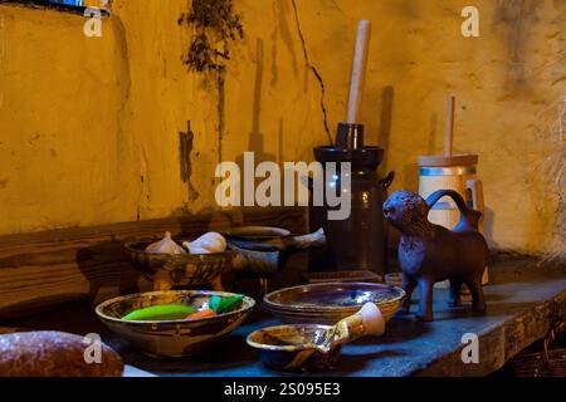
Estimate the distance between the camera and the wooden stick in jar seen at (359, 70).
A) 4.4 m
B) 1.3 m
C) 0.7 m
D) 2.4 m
D) 2.4 m

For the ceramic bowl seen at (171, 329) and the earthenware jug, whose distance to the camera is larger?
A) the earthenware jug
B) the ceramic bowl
A) the earthenware jug

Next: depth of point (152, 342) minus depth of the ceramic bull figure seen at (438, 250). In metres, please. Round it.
-0.3 m

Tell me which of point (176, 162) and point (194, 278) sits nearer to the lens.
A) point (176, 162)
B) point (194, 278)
B) point (194, 278)

